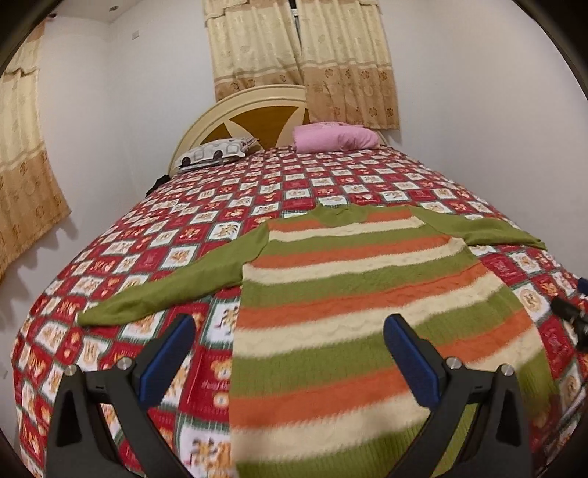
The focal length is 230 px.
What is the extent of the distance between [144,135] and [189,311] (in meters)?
2.127

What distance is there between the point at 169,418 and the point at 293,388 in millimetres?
149

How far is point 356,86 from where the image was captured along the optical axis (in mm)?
1366

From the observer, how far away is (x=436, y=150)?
1.608 metres

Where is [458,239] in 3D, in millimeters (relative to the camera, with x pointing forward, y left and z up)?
(343, -333, 22)

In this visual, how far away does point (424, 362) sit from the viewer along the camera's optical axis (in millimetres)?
67

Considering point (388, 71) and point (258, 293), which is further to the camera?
point (388, 71)

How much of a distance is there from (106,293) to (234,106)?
1.693 metres

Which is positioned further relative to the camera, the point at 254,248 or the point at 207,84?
the point at 207,84

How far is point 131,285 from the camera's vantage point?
398mm

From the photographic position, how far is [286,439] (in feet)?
0.491

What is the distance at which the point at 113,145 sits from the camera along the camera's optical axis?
4.838 feet

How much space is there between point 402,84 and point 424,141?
0.566 metres

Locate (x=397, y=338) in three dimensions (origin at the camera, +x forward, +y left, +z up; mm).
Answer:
(91, -52, -41)

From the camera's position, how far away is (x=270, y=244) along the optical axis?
434 millimetres

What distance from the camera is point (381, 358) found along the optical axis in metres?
0.204

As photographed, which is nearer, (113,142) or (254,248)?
(254,248)

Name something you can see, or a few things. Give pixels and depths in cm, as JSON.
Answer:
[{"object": "small sweater", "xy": [353, 294], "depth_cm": 29.3}, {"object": "pink pillow", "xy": [336, 138], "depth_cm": 120.5}, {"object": "patterned pillow", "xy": [213, 156], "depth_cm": 140.2}]
